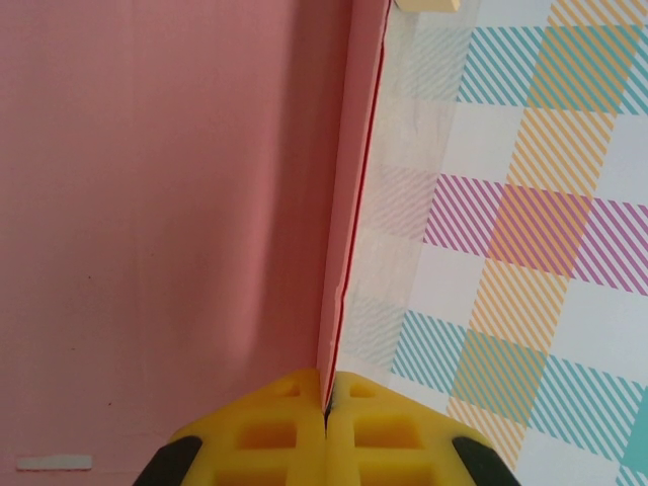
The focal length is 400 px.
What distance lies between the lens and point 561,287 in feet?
1.408

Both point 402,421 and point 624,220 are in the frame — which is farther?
point 624,220

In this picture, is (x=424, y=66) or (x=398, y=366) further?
(x=398, y=366)

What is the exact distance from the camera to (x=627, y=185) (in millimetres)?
401

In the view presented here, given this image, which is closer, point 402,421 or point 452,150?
point 402,421

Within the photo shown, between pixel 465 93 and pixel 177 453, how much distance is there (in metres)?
0.506

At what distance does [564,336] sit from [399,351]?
0.189m

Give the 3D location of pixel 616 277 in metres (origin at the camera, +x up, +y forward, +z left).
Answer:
(-0.035, 0.406, -0.306)

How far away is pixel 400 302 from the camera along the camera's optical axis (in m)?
0.478

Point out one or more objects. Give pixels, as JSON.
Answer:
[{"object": "upright pink panel", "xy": [172, 203]}]

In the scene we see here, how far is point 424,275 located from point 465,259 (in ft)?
0.174

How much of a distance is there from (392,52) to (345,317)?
0.698 ft

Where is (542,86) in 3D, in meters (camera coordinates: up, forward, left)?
(0.174, 0.435, -0.246)

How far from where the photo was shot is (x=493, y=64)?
0.458 m

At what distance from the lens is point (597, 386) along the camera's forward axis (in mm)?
415

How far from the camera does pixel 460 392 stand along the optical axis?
48.1 centimetres

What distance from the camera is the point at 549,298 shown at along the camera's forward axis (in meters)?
0.435

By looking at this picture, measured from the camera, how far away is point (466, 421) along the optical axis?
478 millimetres
